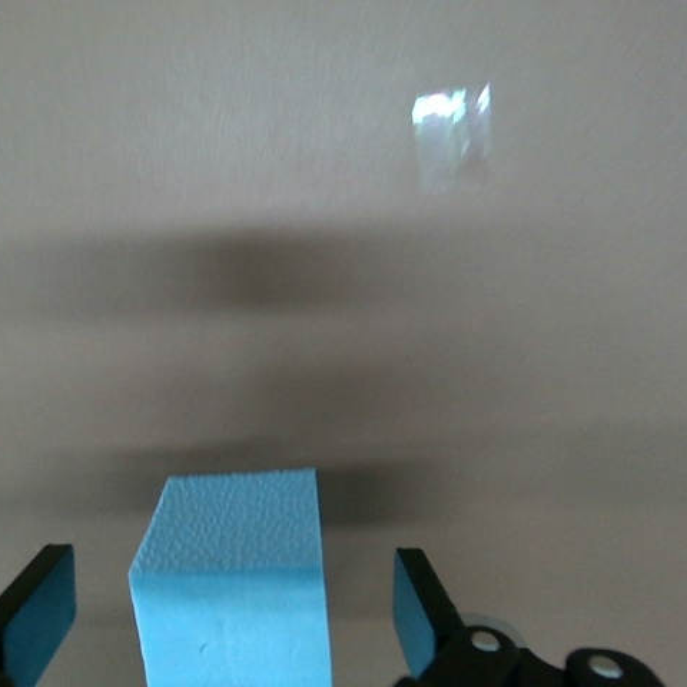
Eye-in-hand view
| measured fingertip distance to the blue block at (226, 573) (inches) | 0.6 |
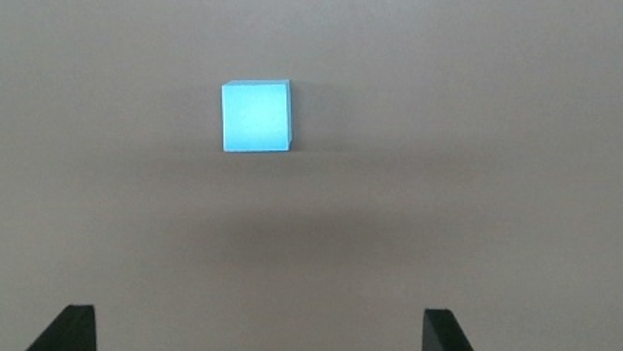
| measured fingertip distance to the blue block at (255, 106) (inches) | 13.4 |
